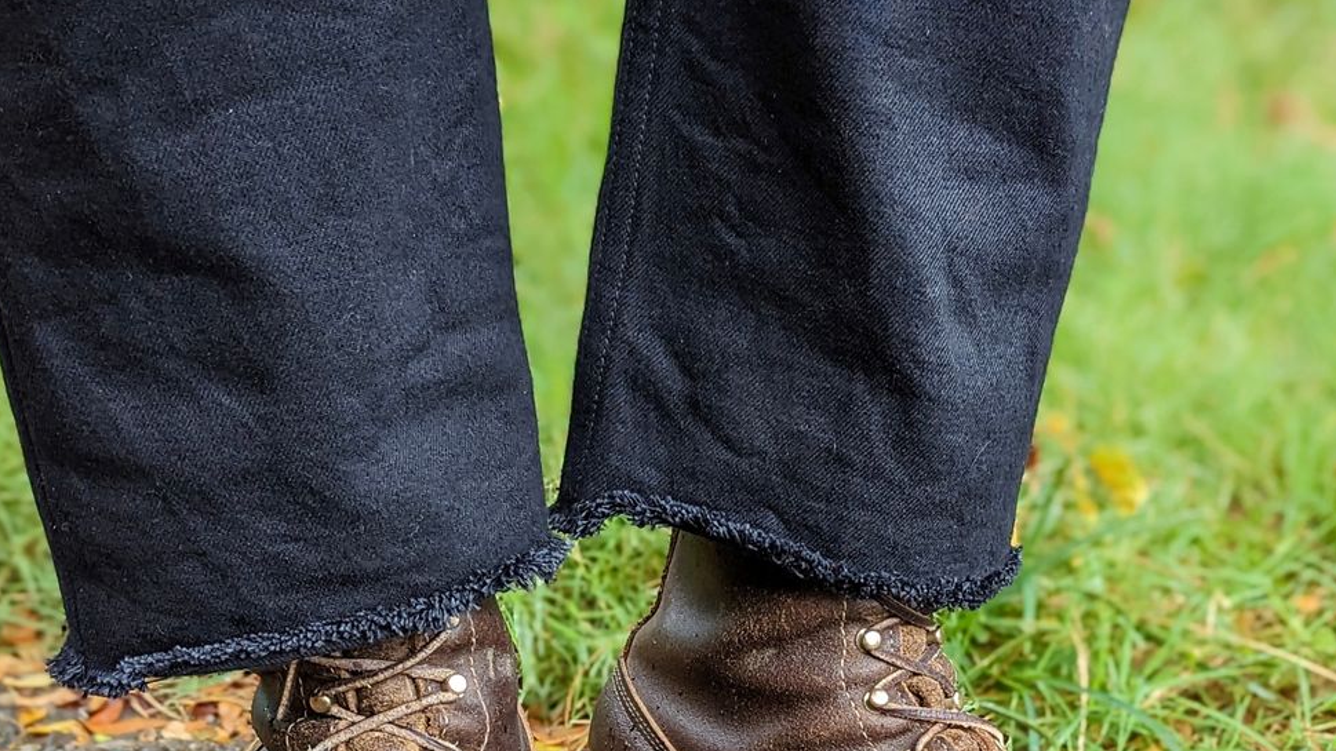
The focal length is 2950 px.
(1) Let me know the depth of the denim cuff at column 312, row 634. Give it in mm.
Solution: Around 770 millimetres.
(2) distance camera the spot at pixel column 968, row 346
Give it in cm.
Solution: Maybe 81.7 centimetres.
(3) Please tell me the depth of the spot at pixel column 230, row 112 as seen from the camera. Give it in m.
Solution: It's 0.715 metres away.
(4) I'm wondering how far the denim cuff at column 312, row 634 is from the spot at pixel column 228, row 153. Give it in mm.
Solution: Approximately 127 millimetres.
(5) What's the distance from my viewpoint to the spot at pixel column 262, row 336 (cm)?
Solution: 73.4 centimetres or so.
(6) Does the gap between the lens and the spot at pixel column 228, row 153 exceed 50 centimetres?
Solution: yes
